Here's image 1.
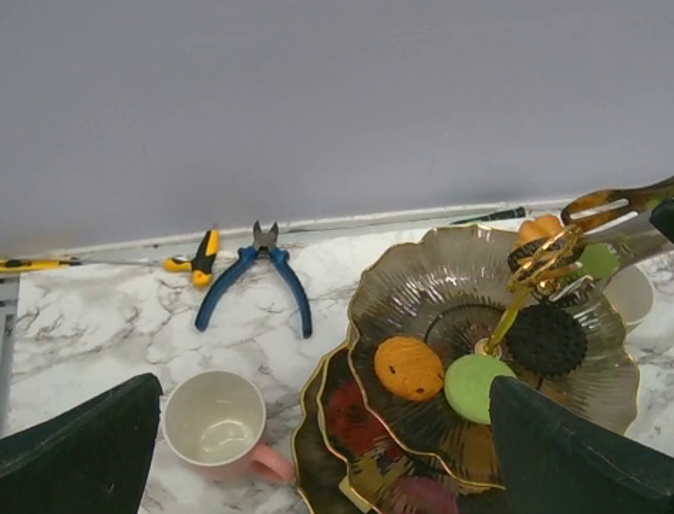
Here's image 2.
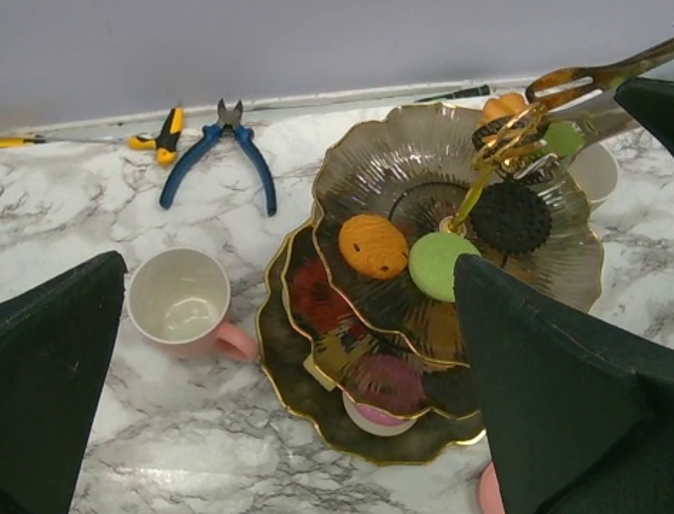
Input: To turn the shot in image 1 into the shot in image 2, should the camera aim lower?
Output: yes
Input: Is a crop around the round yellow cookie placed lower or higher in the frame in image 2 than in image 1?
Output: higher
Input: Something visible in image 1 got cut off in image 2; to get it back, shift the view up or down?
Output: up
